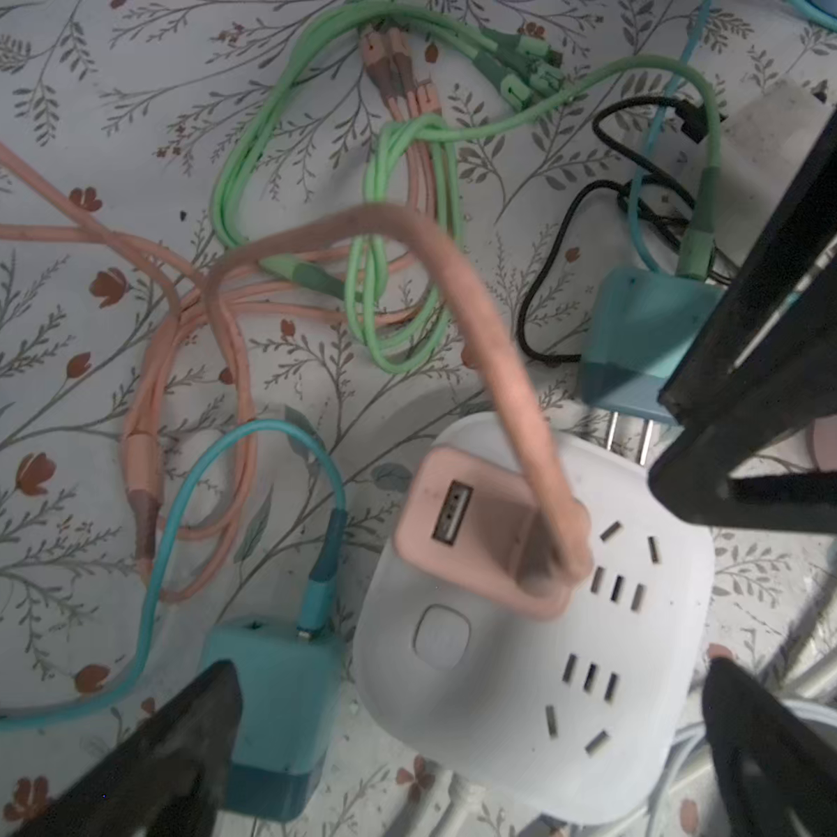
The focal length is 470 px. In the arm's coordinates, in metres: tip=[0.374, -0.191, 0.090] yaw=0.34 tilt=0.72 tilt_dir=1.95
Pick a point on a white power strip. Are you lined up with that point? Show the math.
White power strip: pixel (546, 707)
Spot straight below the gripper: (470, 645)
Error right in the image: about 0.022 m
Error up in the image: about -0.016 m
Image right, in the arm's axes = (cos(yaw), sin(yaw)) = (cos(0.34), sin(0.34)) = (0.943, 0.333)
Image up, in the arm's axes = (-sin(yaw), cos(yaw)) = (-0.333, 0.943)
Move = error right * image right + error up * image up = 0.022 * (0.943, 0.333) + (-0.016) * (-0.333, 0.943) = (0.026, -0.008) m
Goal = tip + move = (0.374, -0.191) + (0.026, -0.008) = (0.400, -0.199) m
Length of the move = sqrt(0.026^2 + (-0.008)^2) = 0.027 m
Lined up (within 0.02 m)? 0.027 >= 0.02, so no
